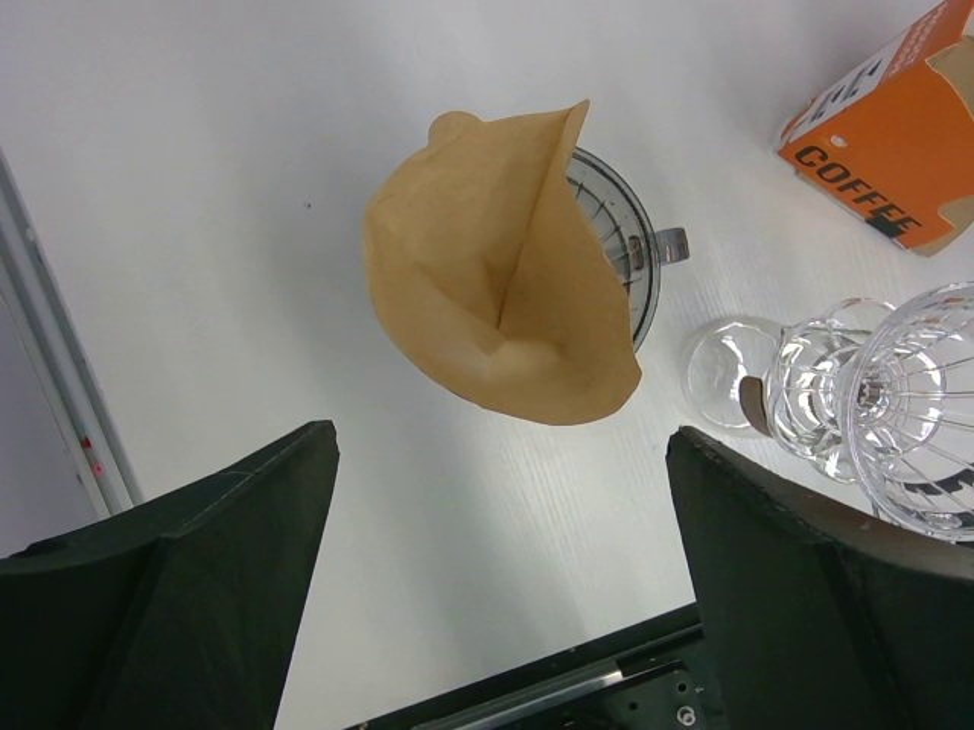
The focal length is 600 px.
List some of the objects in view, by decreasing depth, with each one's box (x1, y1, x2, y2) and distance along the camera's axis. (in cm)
orange coffee filter box: [778, 0, 974, 256]; 36.3 cm
brown paper coffee filter: [364, 102, 641, 424]; 26.5 cm

